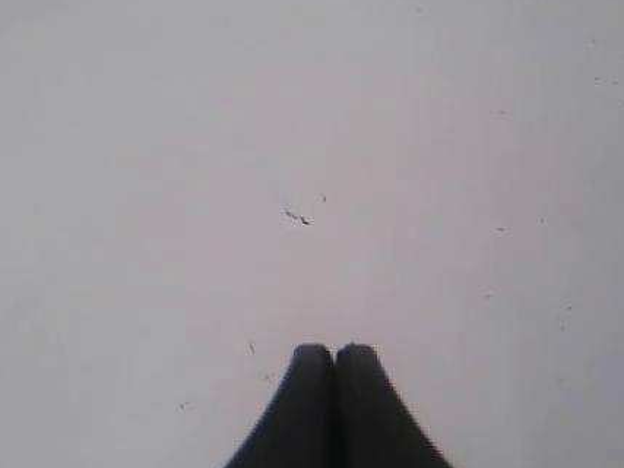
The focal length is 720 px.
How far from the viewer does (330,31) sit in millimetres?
422

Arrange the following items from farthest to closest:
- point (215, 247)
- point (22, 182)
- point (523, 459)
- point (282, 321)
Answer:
point (22, 182) > point (215, 247) > point (282, 321) > point (523, 459)

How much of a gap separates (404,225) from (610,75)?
0.145m

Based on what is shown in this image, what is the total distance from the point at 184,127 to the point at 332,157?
0.085 m

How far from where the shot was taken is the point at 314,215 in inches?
13.61

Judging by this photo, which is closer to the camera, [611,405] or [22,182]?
[611,405]

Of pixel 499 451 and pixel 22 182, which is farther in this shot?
pixel 22 182

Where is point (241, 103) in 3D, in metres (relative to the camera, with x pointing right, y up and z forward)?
(-0.039, 0.073, 0.396)

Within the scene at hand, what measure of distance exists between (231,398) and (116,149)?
0.524 ft

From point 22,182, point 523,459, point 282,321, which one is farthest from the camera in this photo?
point 22,182

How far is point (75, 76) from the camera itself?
1.392ft

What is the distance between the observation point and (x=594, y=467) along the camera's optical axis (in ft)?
0.874

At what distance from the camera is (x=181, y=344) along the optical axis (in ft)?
1.030

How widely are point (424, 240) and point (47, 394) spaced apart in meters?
0.176

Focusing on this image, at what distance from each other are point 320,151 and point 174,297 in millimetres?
106

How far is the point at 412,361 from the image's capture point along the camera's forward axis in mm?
297

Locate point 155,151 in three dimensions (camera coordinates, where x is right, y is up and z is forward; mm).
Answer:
(-83, 44, 382)

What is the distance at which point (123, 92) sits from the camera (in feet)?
1.352

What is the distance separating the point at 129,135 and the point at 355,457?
13.11 inches

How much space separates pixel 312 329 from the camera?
1.019 ft

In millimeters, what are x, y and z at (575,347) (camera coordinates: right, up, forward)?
(107, -46, 293)

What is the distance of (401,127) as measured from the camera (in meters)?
0.372

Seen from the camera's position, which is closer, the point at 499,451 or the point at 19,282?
the point at 499,451
